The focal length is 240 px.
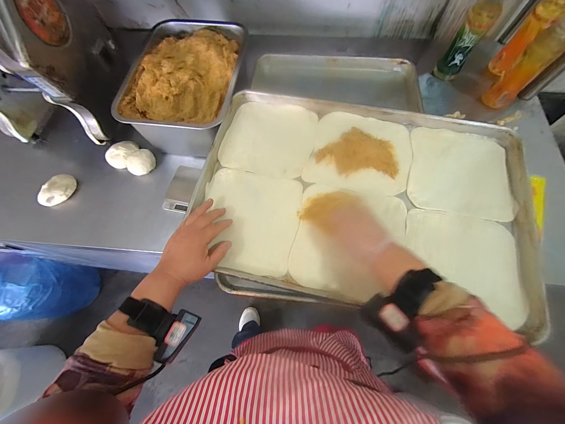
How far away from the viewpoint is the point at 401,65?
2.011 ft

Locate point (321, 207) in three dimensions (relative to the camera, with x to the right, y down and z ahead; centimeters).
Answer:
(7.2, -0.9, 43.3)

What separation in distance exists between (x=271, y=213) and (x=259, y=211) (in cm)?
2.3

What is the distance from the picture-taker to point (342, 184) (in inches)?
18.68

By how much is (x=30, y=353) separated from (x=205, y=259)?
1483 mm

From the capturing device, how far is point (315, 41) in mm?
875

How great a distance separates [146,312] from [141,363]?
0.200ft

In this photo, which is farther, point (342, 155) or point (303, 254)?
point (342, 155)

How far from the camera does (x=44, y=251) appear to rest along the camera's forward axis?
0.871 m

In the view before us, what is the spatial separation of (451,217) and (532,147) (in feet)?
1.518

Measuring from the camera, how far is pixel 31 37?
44.1 centimetres

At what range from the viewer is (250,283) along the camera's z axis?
453 millimetres

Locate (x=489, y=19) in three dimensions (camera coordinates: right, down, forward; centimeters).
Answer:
(50.4, -46.9, 57.9)

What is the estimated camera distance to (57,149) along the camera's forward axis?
0.721 metres

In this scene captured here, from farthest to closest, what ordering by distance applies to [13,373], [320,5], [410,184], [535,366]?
[13,373] → [320,5] → [410,184] → [535,366]

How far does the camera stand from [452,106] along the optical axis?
73.9cm

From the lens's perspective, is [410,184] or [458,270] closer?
[458,270]

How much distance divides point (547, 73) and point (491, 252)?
22.89 inches

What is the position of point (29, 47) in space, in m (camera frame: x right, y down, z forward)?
(-0.467, -0.305, 0.439)

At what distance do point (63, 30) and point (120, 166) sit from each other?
29.8 cm

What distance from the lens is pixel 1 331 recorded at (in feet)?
3.925

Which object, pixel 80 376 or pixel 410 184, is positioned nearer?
pixel 80 376

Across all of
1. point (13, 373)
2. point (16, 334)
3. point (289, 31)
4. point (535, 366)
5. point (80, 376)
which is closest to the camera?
point (535, 366)
